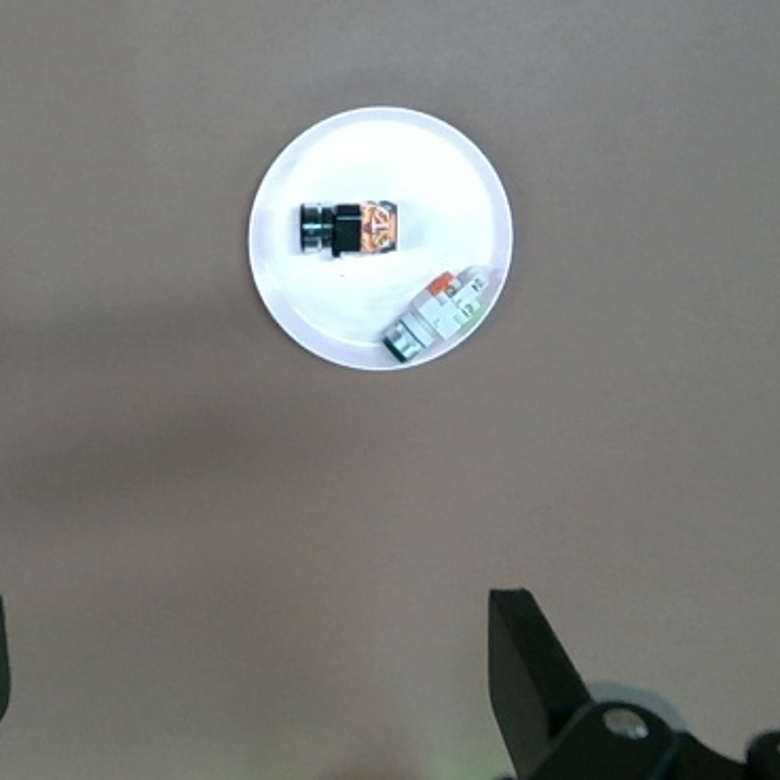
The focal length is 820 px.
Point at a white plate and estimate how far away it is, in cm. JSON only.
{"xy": [335, 305], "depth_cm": 59.7}
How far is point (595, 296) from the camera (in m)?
0.594
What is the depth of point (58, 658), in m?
0.653
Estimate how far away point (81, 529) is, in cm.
63.3
